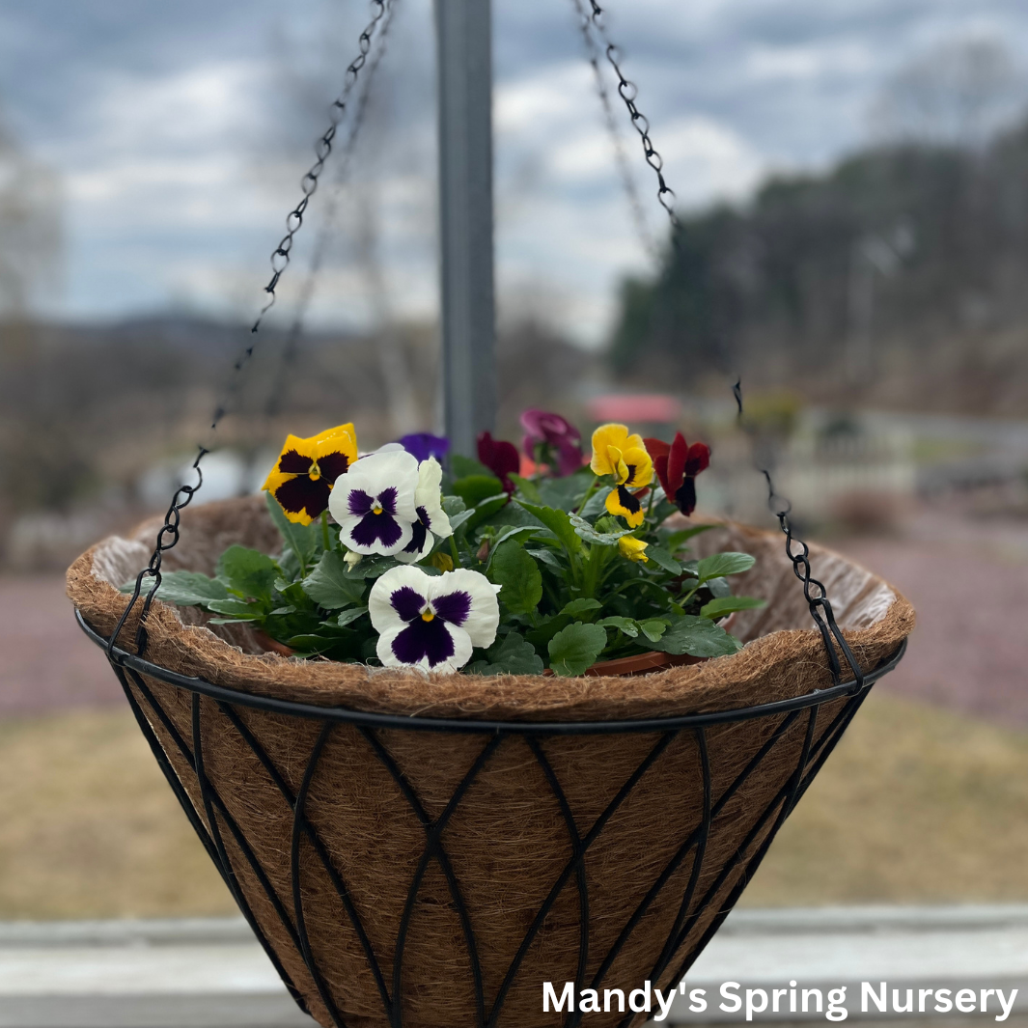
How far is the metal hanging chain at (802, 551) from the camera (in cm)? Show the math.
Endpoints: (735, 380), (842, 670)
Real size ≈ 18.0 cm
Apparent size = sqrt((842 - 735)^2 + (670 - 380)^2) = 309 px
Focal length ≈ 900 px
Distance = focal length * real size / apparent size = 900 * 18.0 / 309 = 52.4 cm
